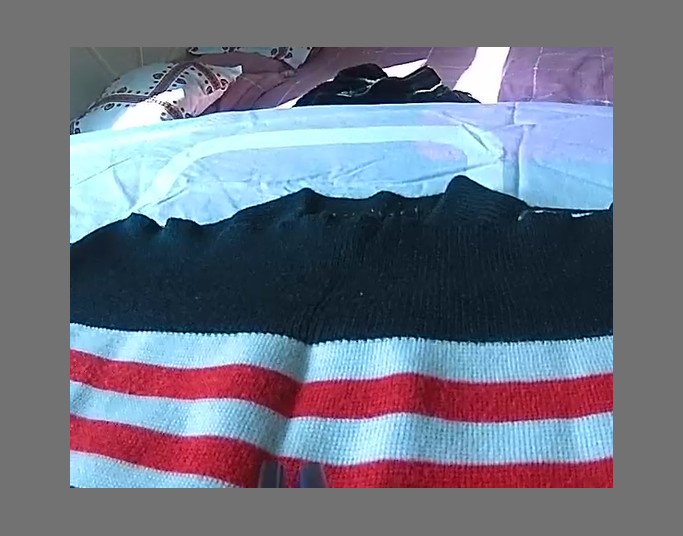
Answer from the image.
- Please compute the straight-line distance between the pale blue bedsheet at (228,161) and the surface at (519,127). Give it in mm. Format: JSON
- {"estimate_mm": 209}
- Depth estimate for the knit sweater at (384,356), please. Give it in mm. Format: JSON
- {"estimate_mm": 208}
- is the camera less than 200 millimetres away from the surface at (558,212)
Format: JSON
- {"estimate": false}
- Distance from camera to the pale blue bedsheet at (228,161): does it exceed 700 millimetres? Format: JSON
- {"estimate": false}
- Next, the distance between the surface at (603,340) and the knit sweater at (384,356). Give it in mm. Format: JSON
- {"estimate_mm": 81}
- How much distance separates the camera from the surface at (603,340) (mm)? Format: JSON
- {"estimate_mm": 197}
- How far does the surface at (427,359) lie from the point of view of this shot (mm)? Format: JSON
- {"estimate_mm": 204}
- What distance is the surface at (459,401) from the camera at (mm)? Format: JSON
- {"estimate_mm": 186}
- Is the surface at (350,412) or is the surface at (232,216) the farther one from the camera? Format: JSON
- {"estimate": "surface at (232,216)"}
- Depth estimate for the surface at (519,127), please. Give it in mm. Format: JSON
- {"estimate_mm": 383}
